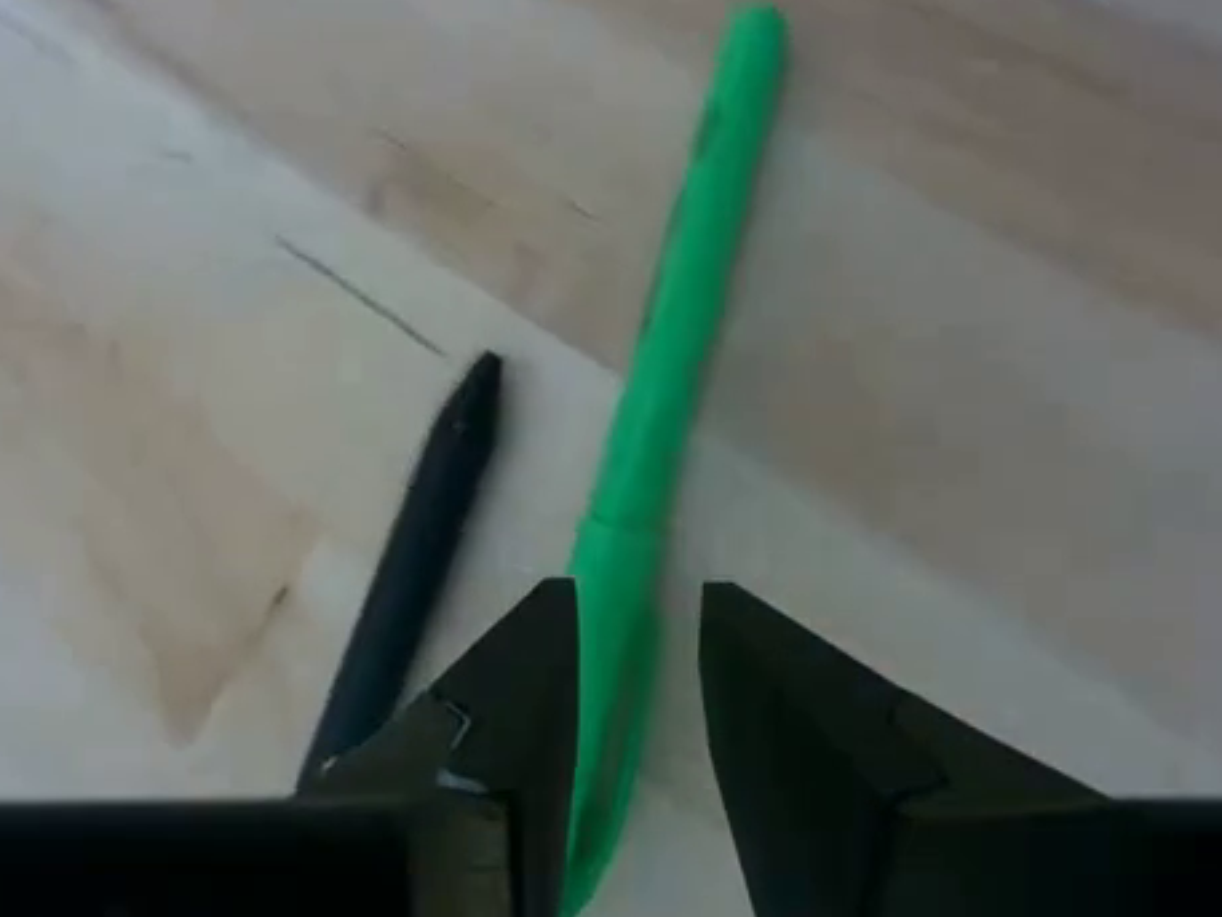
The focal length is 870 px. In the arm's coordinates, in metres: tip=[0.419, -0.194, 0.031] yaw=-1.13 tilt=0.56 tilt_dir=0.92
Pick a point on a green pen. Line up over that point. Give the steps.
Green pen: at (621, 533)
Where the gripper would land: (650, 617)
Offset right in the picture ≈ -0.002 m
Offset up in the picture ≈ 0.011 m
Picture right, in the arm's axes = (cos(yaw), sin(yaw)) = (cos(-1.13), sin(-1.13)) = (0.427, -0.904)
Picture up, in the arm's axes = (-sin(yaw), cos(yaw)) = (0.904, 0.427)
Move = offset right × picture right + offset up × picture up = -0.002 × (0.427, -0.904) + 0.011 × (0.904, 0.427) = (0.009, 0.007) m
Target = tip + move = (0.419, -0.194) + (0.009, 0.007) = (0.428, -0.187) m
Distance to move = √(0.009² + 0.007²) = 0.011 m
Lined up to begin with (within 0.02 m)? 0.011 < 0.02, so yes
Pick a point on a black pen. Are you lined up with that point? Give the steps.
Black pen: at (413, 565)
Where the gripper would land: (650, 617)
Offset right in the picture ≈ -0.033 m
Offset up in the picture ≈ 0.008 m
Picture right, in the arm's axes = (cos(yaw), sin(yaw)) = (cos(-1.13), sin(-1.13)) = (0.427, -0.904)
Picture up, in the arm's axes = (-sin(yaw), cos(yaw)) = (0.904, 0.427)
Move = offset right × picture right + offset up × picture up = -0.033 × (0.427, -0.904) + 0.008 × (0.904, 0.427) = (-0.007, 0.033) m
Target = tip + move = (0.419, -0.194) + (-0.007, 0.033) = (0.412, -0.161) m
Distance to move = √((-0.007)² + 0.033²) = 0.034 m
Lined up (within 0.02 m)? 0.034 ≥ 0.02, so no
